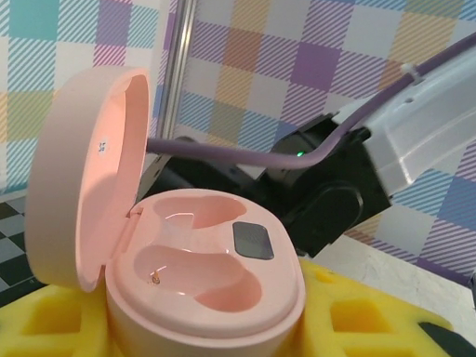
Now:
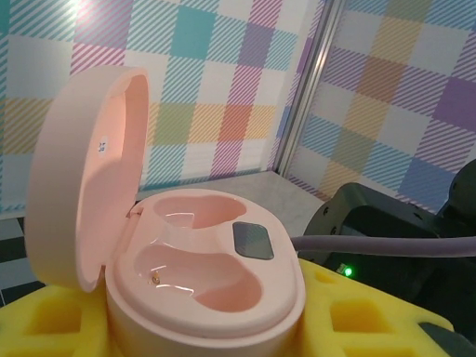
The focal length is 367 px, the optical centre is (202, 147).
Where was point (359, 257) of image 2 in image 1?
hidden
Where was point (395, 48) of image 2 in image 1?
[252, 18]
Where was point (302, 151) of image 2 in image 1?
[180, 128]
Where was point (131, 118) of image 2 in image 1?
moved
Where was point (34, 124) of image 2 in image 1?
out of view
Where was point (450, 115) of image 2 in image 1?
[304, 78]
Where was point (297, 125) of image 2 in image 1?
[171, 103]
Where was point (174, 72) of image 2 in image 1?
[18, 56]
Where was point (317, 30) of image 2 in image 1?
[178, 4]
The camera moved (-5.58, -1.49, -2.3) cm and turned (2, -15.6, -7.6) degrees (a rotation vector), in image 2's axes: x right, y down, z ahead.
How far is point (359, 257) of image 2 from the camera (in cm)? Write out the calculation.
Match in image 1: hidden, so can't triangulate
Estimated depth ≈ 21.2 cm
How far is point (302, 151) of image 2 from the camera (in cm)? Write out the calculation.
Match in image 1: (180, 128)
Lens distortion: small
Corrected for the turn = (180, 128) rotated by (-2, 15.6, 7.6) degrees = (283, 145)
Parallax in x = 283 − 302 = -19 px
Pixels from centre = 283 − 202 = 81 px
Depth = (focal length × move right − pixels from centre × move ahead) / parallax = (367 × (-5.58) − 81 × (-2.3)) / (-19) = (-2047.86 − (-186.3)) / (-19) = -1861.56 / (-19) = 98.0 cm
